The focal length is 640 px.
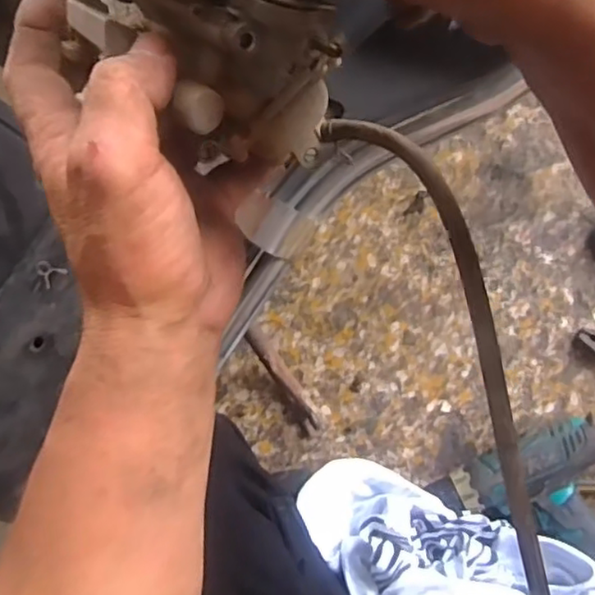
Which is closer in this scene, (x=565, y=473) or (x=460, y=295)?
(x=565, y=473)

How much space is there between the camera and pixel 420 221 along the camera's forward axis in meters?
0.677

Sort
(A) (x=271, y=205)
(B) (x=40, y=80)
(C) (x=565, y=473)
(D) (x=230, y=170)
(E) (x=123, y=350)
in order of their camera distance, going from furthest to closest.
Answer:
(C) (x=565, y=473) → (A) (x=271, y=205) → (D) (x=230, y=170) → (B) (x=40, y=80) → (E) (x=123, y=350)

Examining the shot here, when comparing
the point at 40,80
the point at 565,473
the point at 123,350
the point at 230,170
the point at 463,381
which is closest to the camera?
the point at 123,350

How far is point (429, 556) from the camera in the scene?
0.595 metres

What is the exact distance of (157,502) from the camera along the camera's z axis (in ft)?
0.822

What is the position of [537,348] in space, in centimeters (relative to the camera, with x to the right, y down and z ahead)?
(24.9, 5.3, 66.1)

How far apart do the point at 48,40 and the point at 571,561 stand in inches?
22.84

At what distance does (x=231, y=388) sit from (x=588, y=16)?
1.851 ft

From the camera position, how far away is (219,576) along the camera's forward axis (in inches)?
12.34

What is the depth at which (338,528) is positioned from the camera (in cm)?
65.2

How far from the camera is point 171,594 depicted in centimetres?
25.8

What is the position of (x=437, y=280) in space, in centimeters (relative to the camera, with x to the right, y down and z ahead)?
(14.7, -1.8, 67.2)

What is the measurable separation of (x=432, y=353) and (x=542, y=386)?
0.386ft

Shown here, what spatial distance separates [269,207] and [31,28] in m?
0.195

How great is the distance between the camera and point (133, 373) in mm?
233

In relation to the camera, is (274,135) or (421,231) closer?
(274,135)

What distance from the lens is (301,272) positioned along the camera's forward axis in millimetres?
688

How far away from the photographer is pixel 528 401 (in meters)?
0.655

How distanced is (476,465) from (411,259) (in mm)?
218

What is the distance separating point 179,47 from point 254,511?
0.241 meters

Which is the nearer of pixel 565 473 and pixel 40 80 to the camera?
pixel 40 80

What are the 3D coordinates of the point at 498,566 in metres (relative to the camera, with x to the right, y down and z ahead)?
(0.192, 0.257, 0.606)
